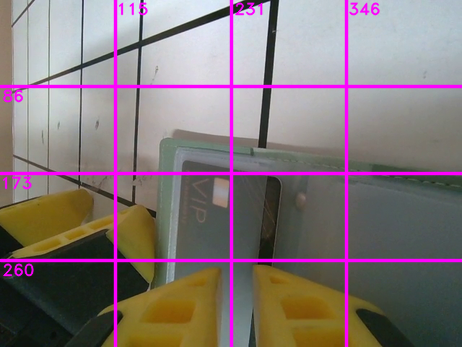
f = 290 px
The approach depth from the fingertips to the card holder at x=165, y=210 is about 0.054 m.
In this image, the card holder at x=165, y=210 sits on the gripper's left.
